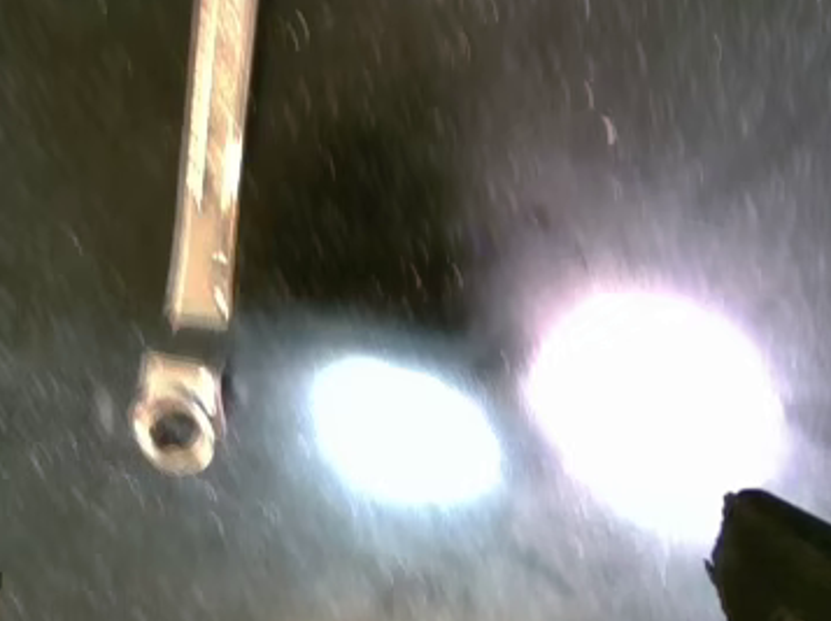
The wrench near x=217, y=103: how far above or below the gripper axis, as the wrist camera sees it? I'd say 1.3 inches up.
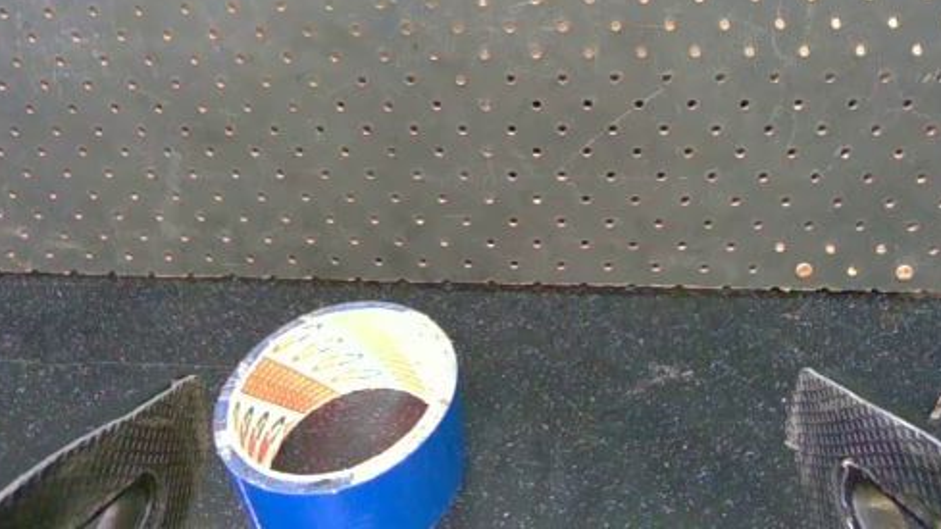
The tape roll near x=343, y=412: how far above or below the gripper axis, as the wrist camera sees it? I'd say 6.1 inches down.
